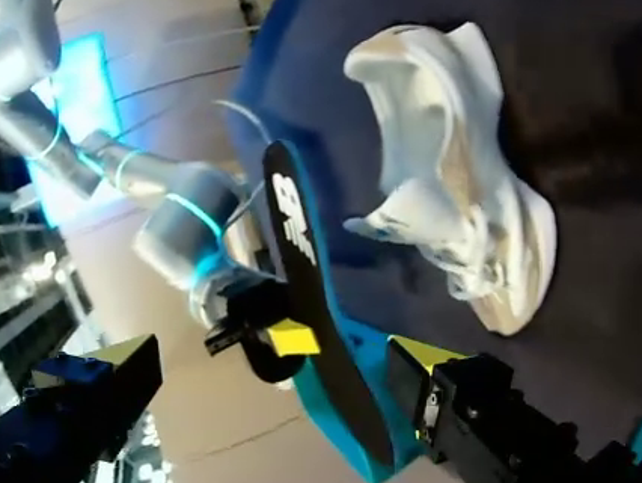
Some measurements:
true distance the point at column 374, row 433 to the point at column 342, row 52 = 43.7 centimetres
the point at column 181, row 193 depth (from camera) = 41.4 centimetres
nearer to lens (the point at column 342, row 52 / the point at column 169, row 369) = The point at column 342, row 52
how much farther the point at column 213, row 441 is than the point at column 433, row 76 = 185.6 centimetres
measured distance the point at column 169, row 369 to the point at column 294, row 175 = 275.1 centimetres
range to the point at column 374, row 433 = 20.1 centimetres
true distance the point at column 181, row 193 to the point at column 433, row 76 = 35.9 centimetres
